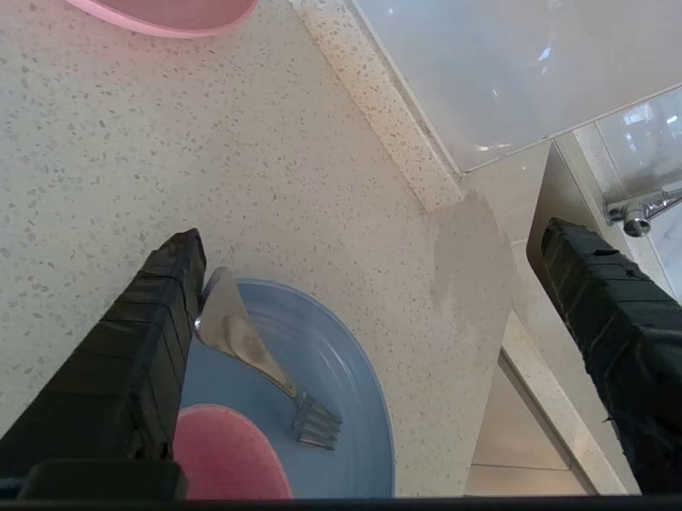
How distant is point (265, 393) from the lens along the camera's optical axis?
0.831 ft

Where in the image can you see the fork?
(263,355)

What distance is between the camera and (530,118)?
0.350 meters

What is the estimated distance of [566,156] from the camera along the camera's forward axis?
0.846 meters

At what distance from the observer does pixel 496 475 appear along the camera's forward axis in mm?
819

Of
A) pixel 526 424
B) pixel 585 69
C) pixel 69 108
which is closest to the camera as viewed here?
pixel 69 108

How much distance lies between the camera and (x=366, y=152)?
381 mm

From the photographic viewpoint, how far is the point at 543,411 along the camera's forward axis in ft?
2.092

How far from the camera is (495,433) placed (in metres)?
0.737

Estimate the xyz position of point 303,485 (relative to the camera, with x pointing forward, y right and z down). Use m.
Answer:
(0.256, -0.021, 0.129)

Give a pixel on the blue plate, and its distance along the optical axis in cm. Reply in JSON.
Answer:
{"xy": [344, 397], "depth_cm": 27.6}

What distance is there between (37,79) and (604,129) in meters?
0.946

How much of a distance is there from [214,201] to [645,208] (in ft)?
2.918

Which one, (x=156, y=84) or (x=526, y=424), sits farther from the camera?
(x=526, y=424)

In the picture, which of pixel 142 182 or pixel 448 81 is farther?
pixel 448 81

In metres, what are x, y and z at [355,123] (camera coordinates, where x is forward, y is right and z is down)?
(0.380, 0.012, -0.108)

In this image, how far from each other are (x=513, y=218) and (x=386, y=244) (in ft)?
0.867

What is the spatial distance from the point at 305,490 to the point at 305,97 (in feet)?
0.865

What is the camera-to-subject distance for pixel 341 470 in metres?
0.274
